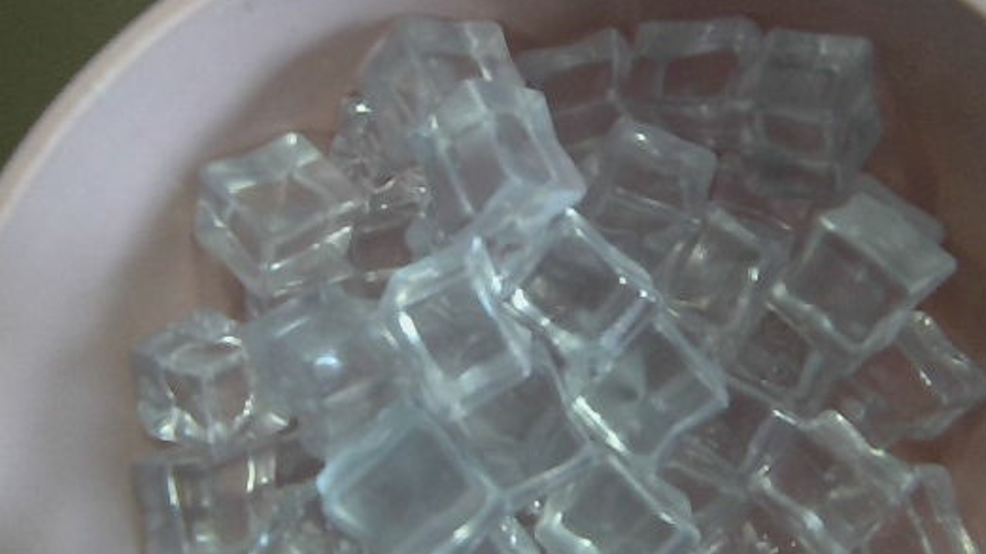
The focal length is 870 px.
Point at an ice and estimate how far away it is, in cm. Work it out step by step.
Pixel: (278, 205)
Endpoints: (205, 246), (358, 187)
Span in pixels = √((358 − 205)² + (246 − 187)²) = 164 px
Real span ≈ 3.2 cm
Distance from the camera = focal length × real span / span in pixels = 870 × 3.2 / 164 = 17.0 cm
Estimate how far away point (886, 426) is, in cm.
17.7
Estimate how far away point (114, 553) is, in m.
0.168
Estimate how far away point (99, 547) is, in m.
0.165
